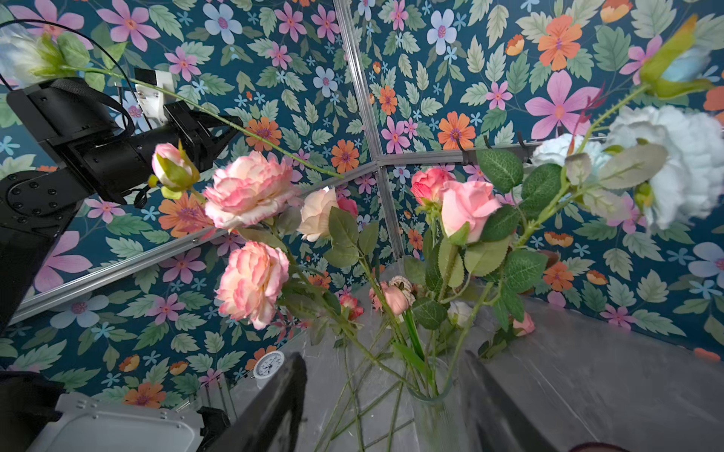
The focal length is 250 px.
Of the surface at [360, 100] and the surface at [394, 290], the one with the larger depth is the surface at [360, 100].
The camera depth at the surface at [318, 228] is three hundred fifty-seven millimetres.
The camera sees the surface at [617, 361] at a depth of five hundred fourteen millimetres.
In camera coordinates, the surface at [207, 32] has a depth of six hundred thirty-four millimetres.
The distance from the surface at [207, 32] to the surface at [360, 100] is four hundred seventy-two millimetres.
The image puts the surface at [505, 108] at a depth of five hundred eighty-five millimetres.
The surface at [523, 23] has a depth from the camera of four hundred ninety-nine millimetres.
